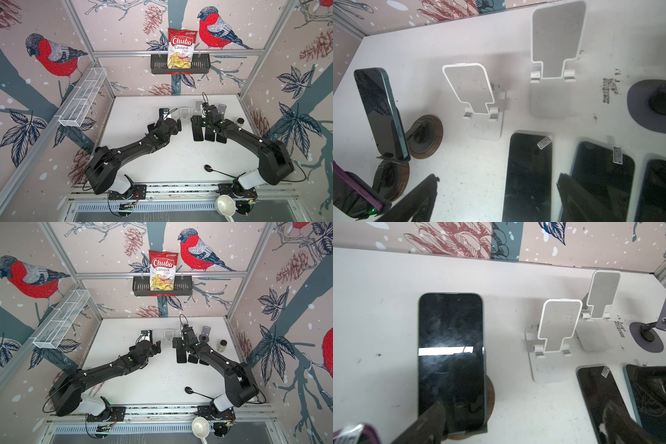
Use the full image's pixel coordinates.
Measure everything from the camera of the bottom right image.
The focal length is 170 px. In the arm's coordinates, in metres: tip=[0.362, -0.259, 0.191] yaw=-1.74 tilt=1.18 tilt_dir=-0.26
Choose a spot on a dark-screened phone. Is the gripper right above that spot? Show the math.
Dark-screened phone: pixel (451, 355)
Going straight down, the gripper lands at: (493, 442)
Error right in the image ≈ -0.063 m
Error up in the image ≈ 0.067 m
Image right, in the arm's axes = (cos(yaw), sin(yaw)) = (cos(-1.74), sin(-1.74)) = (-0.168, -0.986)
Image up, in the arm's axes = (-sin(yaw), cos(yaw)) = (0.986, -0.168)
Move = error right × image right + error up × image up = -0.063 × (-0.168, -0.986) + 0.067 × (0.986, -0.168) = (0.077, 0.051) m
Goal = tip + move = (0.362, -0.259) + (0.077, 0.051) = (0.439, -0.208) m
Length of the move = √(0.077² + 0.051²) = 0.092 m
Lined up (within 0.02 m)? 0.092 ≥ 0.02, so no
